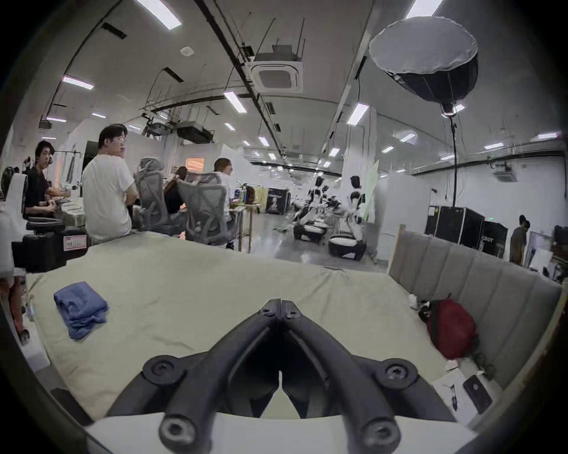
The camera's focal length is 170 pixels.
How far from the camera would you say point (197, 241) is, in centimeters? approximately 149.4 centimeters
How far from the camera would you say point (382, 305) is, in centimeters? approximately 64.7 centimeters
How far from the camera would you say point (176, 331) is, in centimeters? approximately 35.6 centimeters
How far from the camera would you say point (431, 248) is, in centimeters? approximately 65.0 centimeters
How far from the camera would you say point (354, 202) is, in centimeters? approximately 278.7 centimeters
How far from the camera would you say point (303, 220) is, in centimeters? approximately 396.1 centimeters
